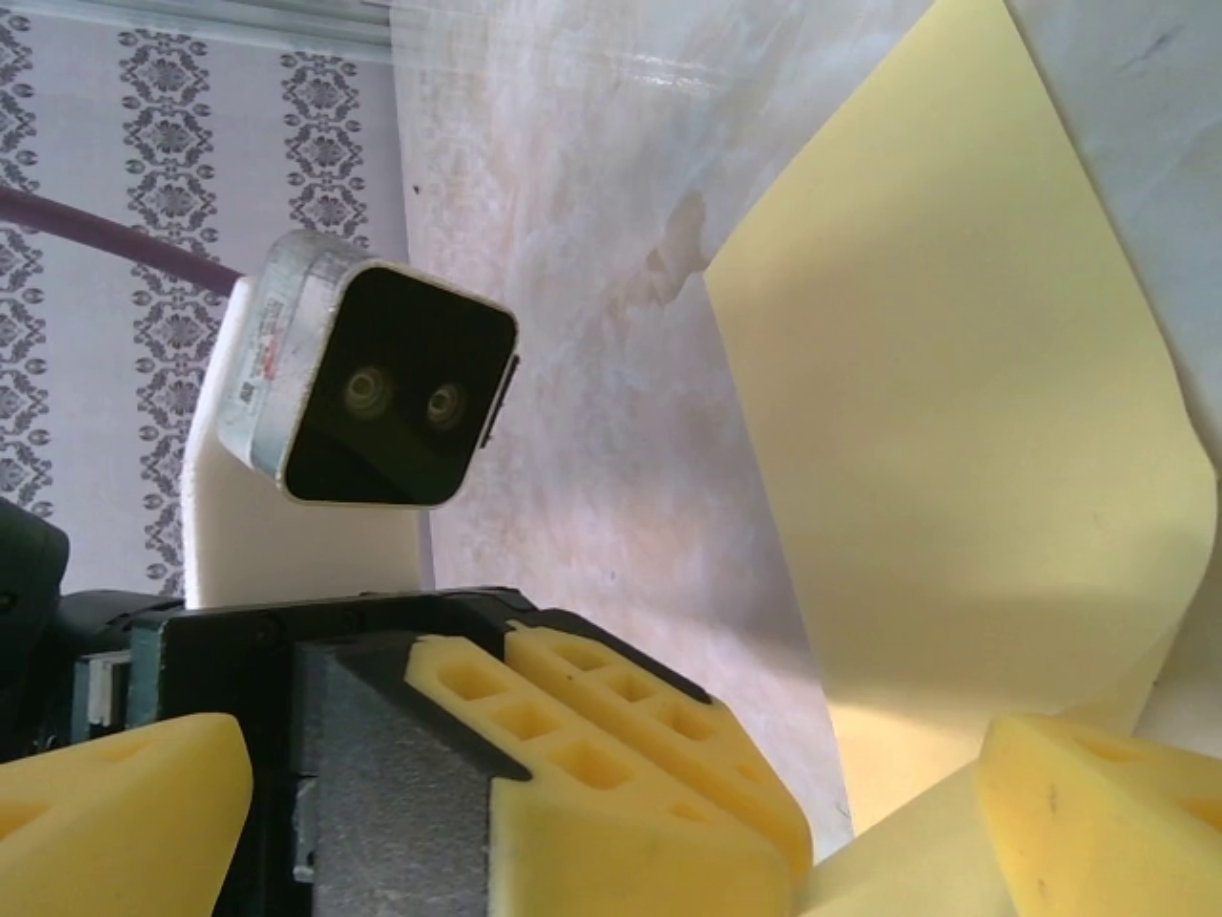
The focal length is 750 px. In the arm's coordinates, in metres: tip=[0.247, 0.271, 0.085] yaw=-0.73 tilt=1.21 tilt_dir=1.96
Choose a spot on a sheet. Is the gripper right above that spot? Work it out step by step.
Sheet: pixel (953, 421)
Where the gripper would land: (616, 750)
Error right in the image ≈ -0.018 m (measured parallel to the ground, though from here the point appears right of the landing spot)
Error up in the image ≈ 0.041 m
Image right, in the arm's axes = (cos(yaw), sin(yaw)) = (cos(-0.73), sin(-0.73)) = (0.745, -0.667)
Image up, in the arm's axes = (-sin(yaw), cos(yaw)) = (0.667, 0.745)
Move = error right * image right + error up * image up = -0.018 * (0.745, -0.667) + 0.041 * (0.667, 0.745) = (0.014, 0.043) m
New position = tip + move = (0.247, 0.271) + (0.014, 0.043) = (0.261, 0.314) m
Length of the move = sqrt(0.014^2 + 0.043^2) = 0.045 m
Lined up (within 0.02 m)? 0.045 >= 0.02, so no
